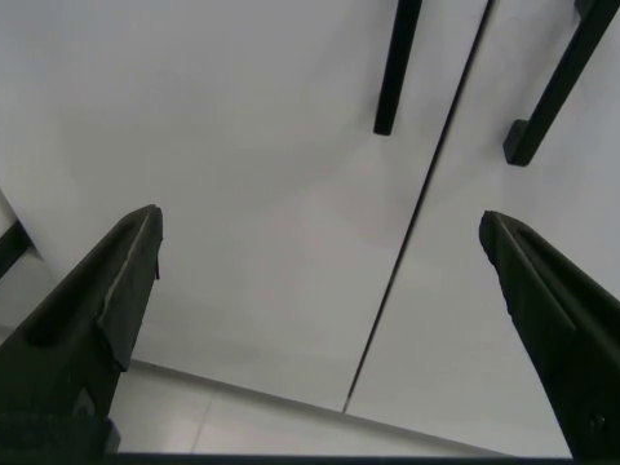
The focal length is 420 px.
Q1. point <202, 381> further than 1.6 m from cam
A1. no

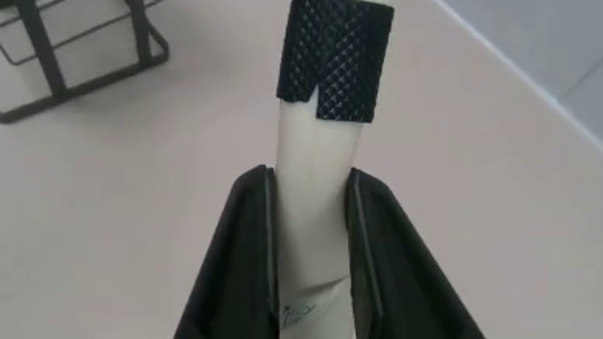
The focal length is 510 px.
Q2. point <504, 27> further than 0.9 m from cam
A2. no

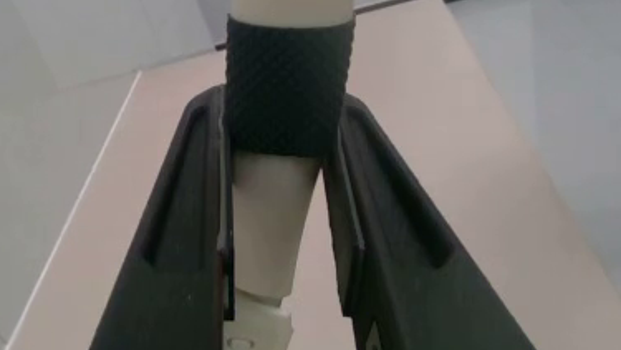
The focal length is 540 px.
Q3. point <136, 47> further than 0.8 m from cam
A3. yes

